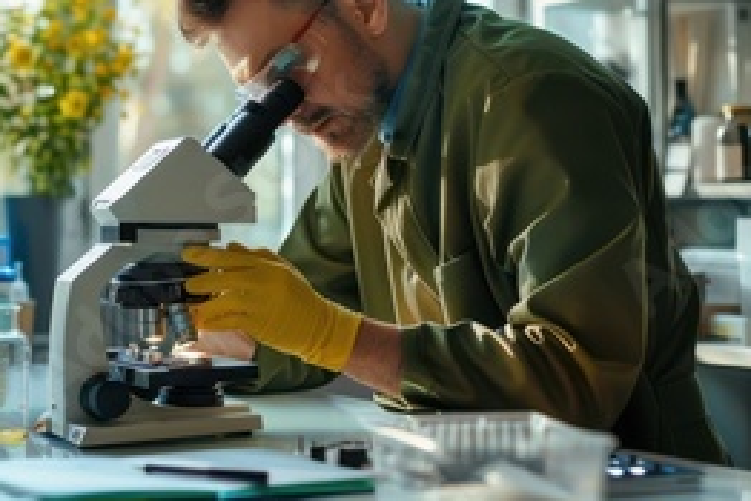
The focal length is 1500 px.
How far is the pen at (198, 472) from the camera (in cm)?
133.3
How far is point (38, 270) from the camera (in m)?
3.44
